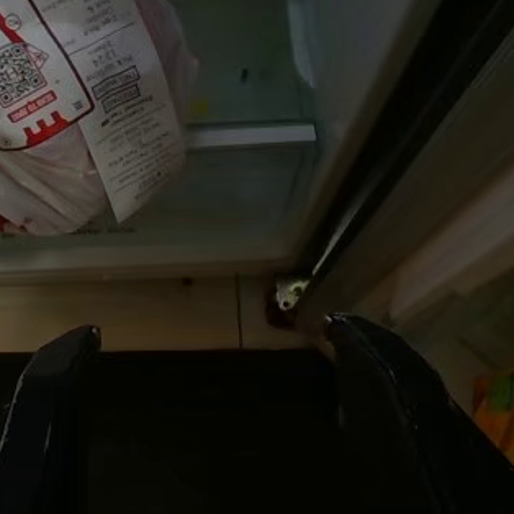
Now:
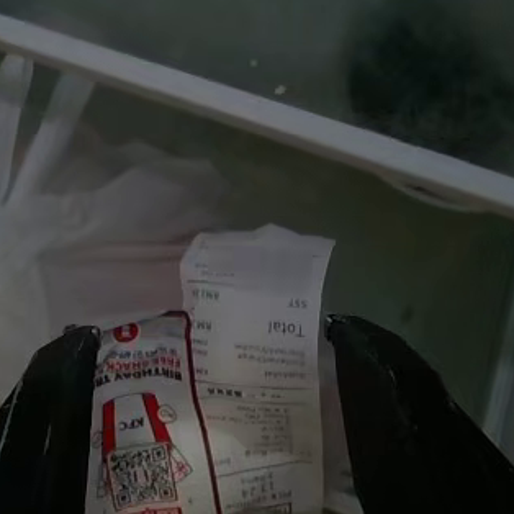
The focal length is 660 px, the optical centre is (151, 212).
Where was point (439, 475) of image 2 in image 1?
on the gripper
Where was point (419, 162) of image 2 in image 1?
out of view
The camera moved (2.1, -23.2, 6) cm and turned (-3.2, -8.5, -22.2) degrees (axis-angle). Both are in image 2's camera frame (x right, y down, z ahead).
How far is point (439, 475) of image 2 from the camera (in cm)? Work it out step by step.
Same point in image 1: it moves with the camera, so can't triangulate
Depth by eye ≈ 7.5 cm
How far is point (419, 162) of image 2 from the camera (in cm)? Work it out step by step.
Same point in image 1: out of view, so can't triangulate
Depth by eye ≈ 19.6 cm
